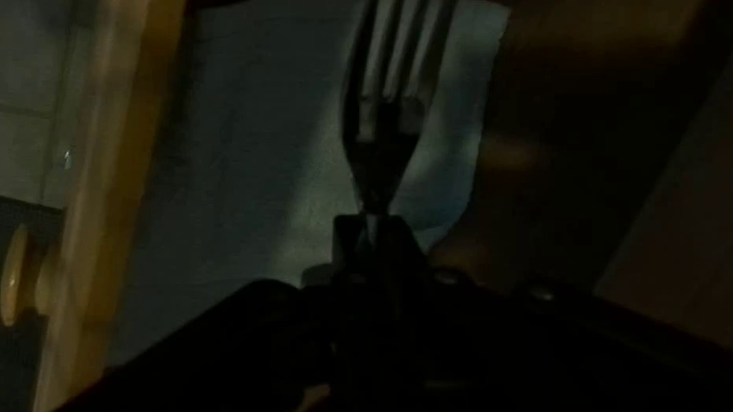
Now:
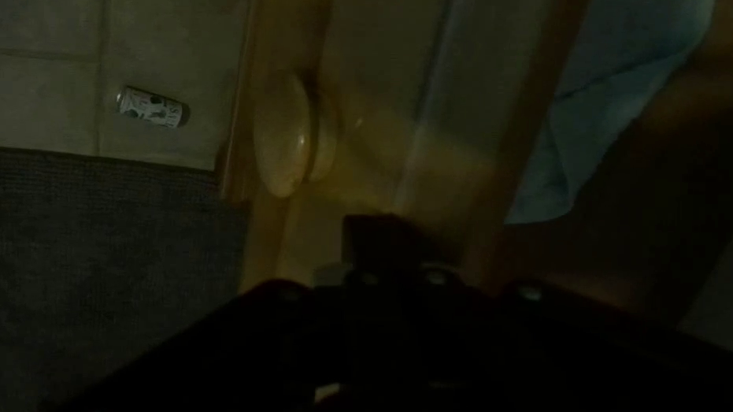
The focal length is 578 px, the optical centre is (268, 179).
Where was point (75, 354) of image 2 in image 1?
out of view
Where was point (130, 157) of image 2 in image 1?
hidden
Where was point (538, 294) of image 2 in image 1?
on the gripper
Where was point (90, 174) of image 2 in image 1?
[30, 220]
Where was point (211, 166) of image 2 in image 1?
hidden
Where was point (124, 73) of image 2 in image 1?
[75, 133]
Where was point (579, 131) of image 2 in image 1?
hidden
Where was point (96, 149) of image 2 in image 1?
[40, 198]
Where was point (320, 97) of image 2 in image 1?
[50, 245]
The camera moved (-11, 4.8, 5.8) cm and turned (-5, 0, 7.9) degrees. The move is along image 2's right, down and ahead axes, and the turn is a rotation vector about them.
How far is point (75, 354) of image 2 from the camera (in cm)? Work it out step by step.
Match in image 1: out of view, so can't triangulate
Estimated depth ≈ 108.3 cm
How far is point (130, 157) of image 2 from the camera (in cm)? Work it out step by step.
Match in image 1: hidden, so can't triangulate
Estimated depth ≈ 94.9 cm
